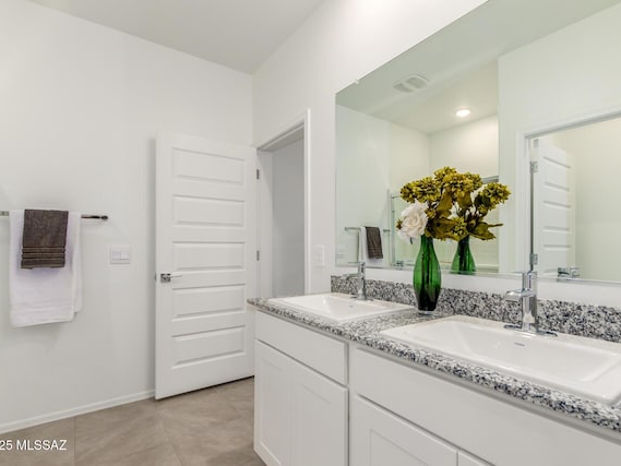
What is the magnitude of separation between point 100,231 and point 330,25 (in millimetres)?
2072

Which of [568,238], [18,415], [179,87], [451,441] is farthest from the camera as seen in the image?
[179,87]

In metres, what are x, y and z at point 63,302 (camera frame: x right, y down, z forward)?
(-1.56, 0.44, 2.26)

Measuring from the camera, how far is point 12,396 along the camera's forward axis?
218cm

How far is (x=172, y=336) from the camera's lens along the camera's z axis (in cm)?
259

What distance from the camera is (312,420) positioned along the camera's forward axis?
1256 millimetres

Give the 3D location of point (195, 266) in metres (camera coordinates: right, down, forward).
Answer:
(-0.88, 0.26, 2.69)

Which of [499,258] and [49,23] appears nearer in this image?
[499,258]

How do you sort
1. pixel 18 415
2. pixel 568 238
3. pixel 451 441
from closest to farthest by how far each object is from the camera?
pixel 451 441
pixel 568 238
pixel 18 415

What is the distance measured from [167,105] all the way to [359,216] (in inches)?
73.6

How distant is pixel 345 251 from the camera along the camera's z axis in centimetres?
202

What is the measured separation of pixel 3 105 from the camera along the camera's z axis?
220 centimetres

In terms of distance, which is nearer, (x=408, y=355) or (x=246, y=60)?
(x=408, y=355)

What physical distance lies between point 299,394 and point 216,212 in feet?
5.91

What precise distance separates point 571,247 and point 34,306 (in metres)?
2.76

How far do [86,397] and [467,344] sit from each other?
2517 millimetres

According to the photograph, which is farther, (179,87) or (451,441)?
(179,87)

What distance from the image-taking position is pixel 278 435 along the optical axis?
4.89ft

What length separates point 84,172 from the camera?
2437 millimetres

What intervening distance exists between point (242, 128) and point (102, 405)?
2383 millimetres

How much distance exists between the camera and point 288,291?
354 centimetres

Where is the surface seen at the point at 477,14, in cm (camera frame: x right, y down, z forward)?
(65, -85, 132)

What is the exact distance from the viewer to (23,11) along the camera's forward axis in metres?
2.26
